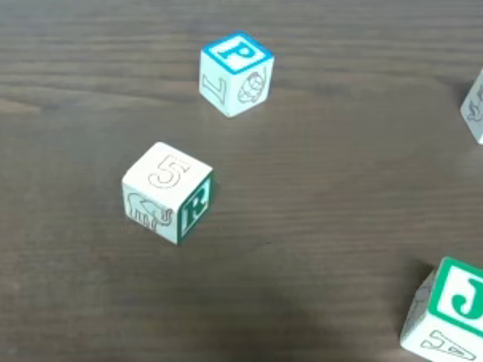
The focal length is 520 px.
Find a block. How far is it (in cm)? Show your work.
Position in the image: (236, 61)
Opposite edges: (236, 32), (236, 114)
Apparent size = 114 − 32 = 82 px
Real size ≈ 4.5 cm
Distance from the camera = focal length × real size ÷ apparent size = 520 × 4.5 ÷ 82 = 28.5 cm
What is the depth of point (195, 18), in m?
0.354
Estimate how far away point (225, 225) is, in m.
0.251
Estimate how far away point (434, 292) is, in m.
0.196
